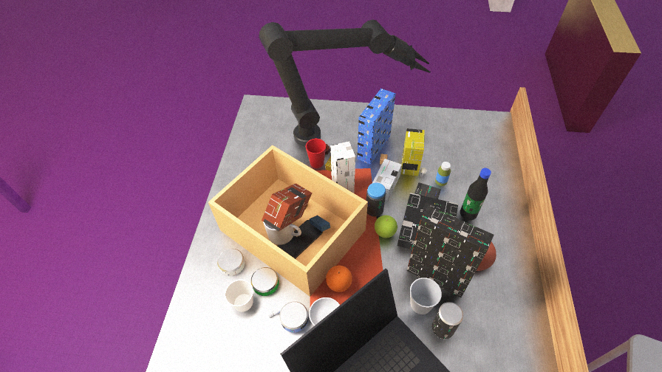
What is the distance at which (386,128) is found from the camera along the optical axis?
1.641 m

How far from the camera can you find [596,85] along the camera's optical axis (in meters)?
2.455

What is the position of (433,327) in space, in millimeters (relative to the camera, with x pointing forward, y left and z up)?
(1261, -297, -411)

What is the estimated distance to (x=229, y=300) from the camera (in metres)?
1.296

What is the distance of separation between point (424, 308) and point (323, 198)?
494 millimetres

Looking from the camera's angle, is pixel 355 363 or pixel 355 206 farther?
pixel 355 206

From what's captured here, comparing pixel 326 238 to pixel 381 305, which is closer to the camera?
pixel 381 305

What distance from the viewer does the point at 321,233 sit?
4.818ft

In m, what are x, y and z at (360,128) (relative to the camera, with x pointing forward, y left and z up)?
(1.538, -0.103, 0.205)

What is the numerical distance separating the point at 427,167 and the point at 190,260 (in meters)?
0.910

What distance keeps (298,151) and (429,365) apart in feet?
2.963

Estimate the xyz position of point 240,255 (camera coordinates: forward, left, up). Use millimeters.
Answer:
(1400, 292, -223)

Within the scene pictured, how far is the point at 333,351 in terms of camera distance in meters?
1.161

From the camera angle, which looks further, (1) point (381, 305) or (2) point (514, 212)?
(2) point (514, 212)

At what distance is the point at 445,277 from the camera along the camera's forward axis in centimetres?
129.2

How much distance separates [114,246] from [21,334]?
0.560 meters

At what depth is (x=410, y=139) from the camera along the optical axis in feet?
5.026

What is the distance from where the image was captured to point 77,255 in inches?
90.38

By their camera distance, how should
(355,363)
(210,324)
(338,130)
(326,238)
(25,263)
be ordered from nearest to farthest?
1. (355,363)
2. (210,324)
3. (326,238)
4. (338,130)
5. (25,263)

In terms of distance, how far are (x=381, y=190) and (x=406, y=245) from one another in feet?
0.648

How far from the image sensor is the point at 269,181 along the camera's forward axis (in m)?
1.581

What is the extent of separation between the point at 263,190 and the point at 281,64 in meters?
0.454

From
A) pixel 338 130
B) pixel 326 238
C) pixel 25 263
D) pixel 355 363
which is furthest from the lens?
pixel 25 263
